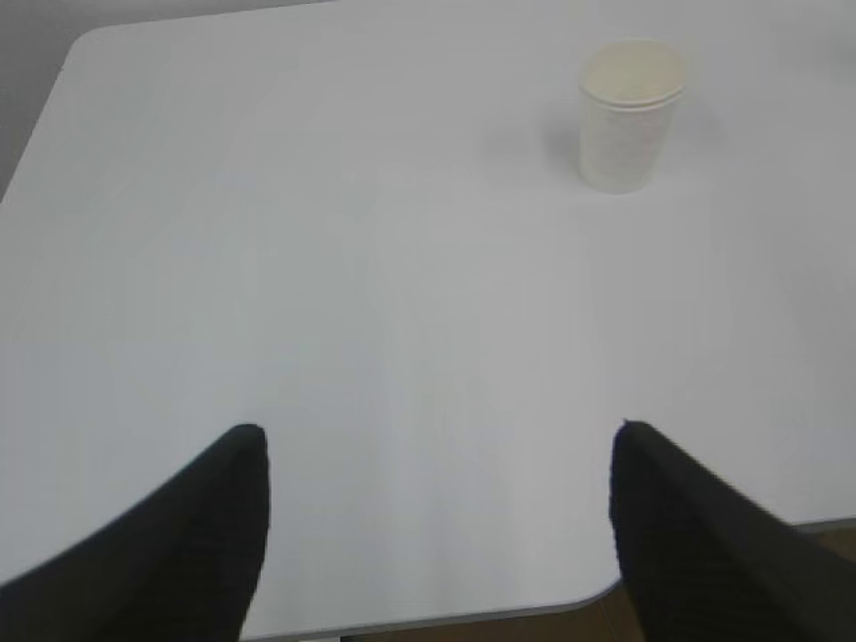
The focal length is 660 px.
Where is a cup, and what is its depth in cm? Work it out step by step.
Location: (631, 80)
Edges: (631, 39), (631, 190)
Apparent size = 190 - 39 = 151 px
Real size ≈ 10.1 cm
Depth = focal length × real size / apparent size = 660 × 10.1 / 151 = 44.1 cm
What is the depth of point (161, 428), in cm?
38.5
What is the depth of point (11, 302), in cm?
45.3
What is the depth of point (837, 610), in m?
0.067
